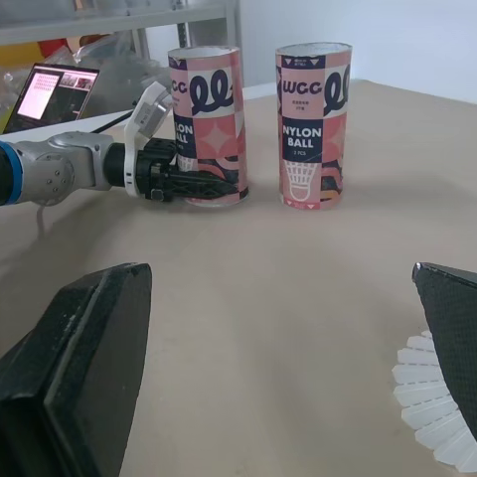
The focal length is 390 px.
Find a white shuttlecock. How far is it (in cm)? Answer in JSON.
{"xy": [301, 173], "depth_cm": 37.2}
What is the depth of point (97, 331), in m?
0.063
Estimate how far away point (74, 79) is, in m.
0.846
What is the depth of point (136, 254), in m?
0.336
